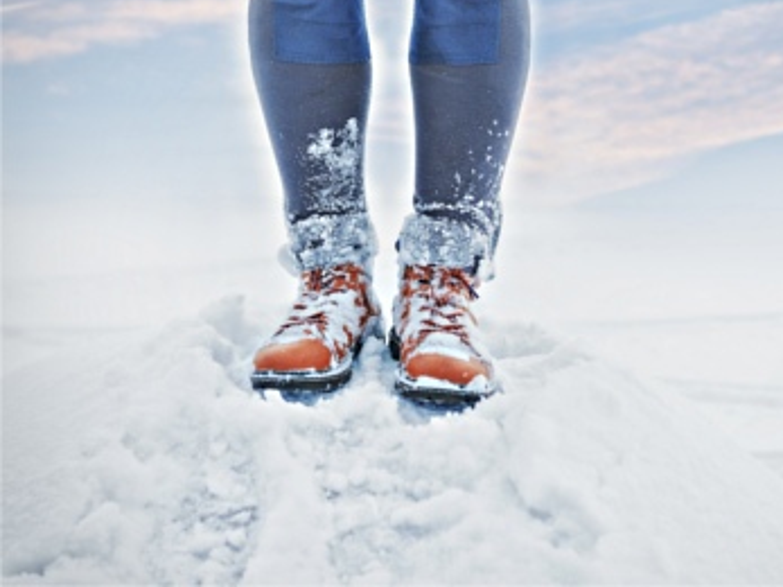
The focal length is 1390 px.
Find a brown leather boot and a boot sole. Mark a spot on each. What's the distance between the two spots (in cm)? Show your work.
Brown leather boot: at (438, 339), depth ≈ 156.3 cm
Boot sole: at (314, 375), depth ≈ 155.8 cm
Offset in the image plane ≈ 14.4 cm
Depth offset = 156.3 − 155.8 = 0.5 cm
Straight-line distance = √(offset in the image plane² + depth offset²) = √(14.4² + 0.5²) = 14.4 cm
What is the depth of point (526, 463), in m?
1.43
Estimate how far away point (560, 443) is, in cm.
146.7
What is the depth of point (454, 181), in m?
1.65
